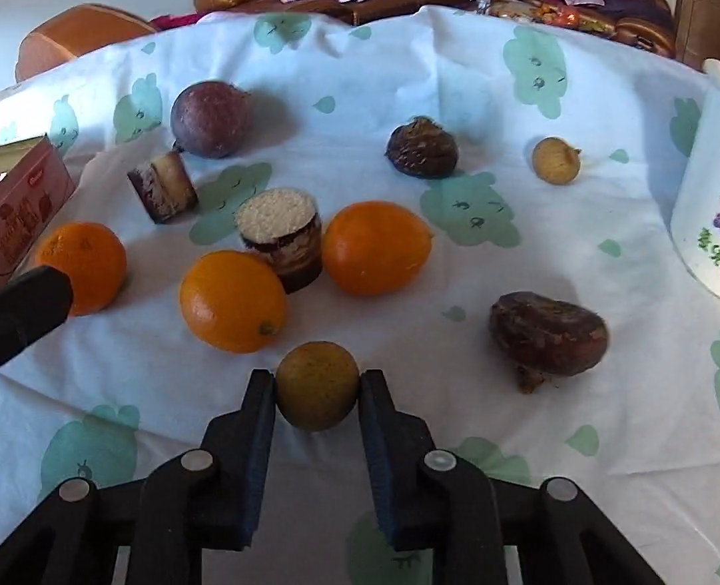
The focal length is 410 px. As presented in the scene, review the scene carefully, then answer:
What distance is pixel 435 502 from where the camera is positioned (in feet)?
0.23

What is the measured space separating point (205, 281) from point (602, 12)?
3442 mm

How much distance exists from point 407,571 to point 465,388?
0.207 ft

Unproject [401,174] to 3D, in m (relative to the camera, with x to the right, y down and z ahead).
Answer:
(0.023, -0.063, 0.213)

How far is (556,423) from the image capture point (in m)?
0.12

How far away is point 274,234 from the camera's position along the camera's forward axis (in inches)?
5.70

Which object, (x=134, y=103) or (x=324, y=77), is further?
(x=134, y=103)

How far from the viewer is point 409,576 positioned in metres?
0.09

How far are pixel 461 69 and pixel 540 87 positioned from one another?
52 mm

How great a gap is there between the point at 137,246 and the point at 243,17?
0.619ft

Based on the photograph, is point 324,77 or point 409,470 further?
point 324,77

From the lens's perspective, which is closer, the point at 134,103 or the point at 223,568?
the point at 223,568

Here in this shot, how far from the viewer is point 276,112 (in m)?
0.24

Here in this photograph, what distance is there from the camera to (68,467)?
0.365 ft

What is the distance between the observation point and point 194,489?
67 millimetres

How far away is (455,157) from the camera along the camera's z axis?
0.20 m

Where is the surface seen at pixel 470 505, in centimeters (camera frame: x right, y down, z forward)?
(2.1, 3.9, 6.6)

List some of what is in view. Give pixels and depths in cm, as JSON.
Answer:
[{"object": "dark brown fruit", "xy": [549, 335], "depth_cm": 11.4}, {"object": "cake roll", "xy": [280, 238], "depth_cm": 14.4}]
